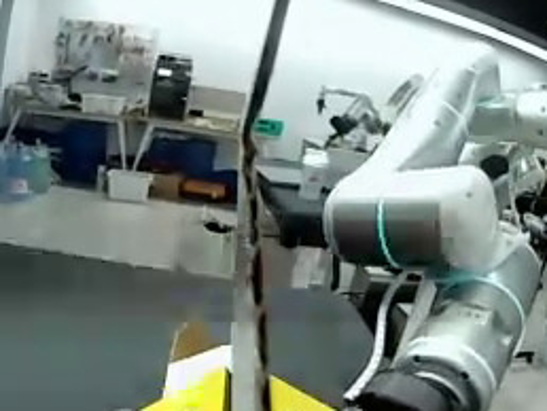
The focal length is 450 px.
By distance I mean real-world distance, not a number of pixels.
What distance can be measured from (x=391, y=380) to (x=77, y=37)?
512.5 cm

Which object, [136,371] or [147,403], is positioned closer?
[147,403]

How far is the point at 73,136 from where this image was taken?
415.6 cm

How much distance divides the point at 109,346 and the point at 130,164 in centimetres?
409.9

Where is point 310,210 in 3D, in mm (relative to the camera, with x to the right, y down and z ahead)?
(117, 16, 1414)

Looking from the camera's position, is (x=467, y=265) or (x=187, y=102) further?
(x=187, y=102)

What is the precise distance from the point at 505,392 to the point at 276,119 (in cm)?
341.3

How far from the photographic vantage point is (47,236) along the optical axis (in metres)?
2.757

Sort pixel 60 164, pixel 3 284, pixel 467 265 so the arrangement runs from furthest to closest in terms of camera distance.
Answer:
pixel 60 164, pixel 3 284, pixel 467 265

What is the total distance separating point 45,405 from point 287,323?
0.367 metres

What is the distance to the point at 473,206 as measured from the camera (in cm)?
38.0

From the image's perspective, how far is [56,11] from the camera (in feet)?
14.194

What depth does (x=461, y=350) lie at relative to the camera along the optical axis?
324 mm

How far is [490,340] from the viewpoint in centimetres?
34.1

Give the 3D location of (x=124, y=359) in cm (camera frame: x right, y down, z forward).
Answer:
(-16.8, 17.5, 46.7)

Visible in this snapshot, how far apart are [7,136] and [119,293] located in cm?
410.0

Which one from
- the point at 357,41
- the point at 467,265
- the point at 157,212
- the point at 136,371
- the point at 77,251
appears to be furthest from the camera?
the point at 357,41

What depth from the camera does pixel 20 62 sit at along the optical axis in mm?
4101

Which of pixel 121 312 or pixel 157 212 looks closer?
pixel 121 312

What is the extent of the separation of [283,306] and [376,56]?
4728mm

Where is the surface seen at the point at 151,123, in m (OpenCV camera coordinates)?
(-1.168, -0.793, 4.161)

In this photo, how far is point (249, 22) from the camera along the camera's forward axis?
461.2cm

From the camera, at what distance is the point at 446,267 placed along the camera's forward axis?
0.394 meters
